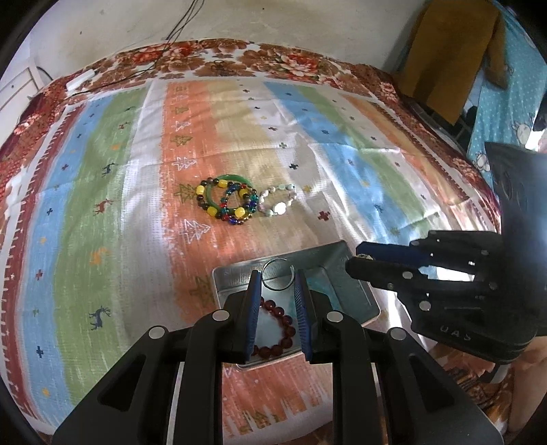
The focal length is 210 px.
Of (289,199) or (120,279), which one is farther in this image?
(289,199)

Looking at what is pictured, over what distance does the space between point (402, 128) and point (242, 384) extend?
1000 millimetres

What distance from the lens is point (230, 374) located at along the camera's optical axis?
0.568 feet

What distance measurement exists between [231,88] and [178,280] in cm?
56.0

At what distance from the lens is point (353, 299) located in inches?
8.11

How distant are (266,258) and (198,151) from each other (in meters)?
0.26

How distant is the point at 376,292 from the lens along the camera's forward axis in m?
0.26

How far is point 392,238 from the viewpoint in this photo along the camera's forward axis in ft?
1.10

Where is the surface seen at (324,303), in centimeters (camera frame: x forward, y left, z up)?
(8.8, -2.1, -3.5)

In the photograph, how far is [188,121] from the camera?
1.272ft

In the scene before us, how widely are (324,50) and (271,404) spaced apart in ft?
4.43

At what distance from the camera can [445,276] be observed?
0.31 meters

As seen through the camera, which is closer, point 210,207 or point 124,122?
point 210,207

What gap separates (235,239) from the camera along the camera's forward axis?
26.5 cm

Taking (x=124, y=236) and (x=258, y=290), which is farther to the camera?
(x=124, y=236)

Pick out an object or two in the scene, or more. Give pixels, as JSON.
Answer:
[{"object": "white adapter", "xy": [80, 79]}, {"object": "pale wall", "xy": [274, 20]}]

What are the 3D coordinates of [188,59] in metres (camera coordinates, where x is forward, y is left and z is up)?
(0.583, 0.352, 0.660)

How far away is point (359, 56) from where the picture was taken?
34.55 inches
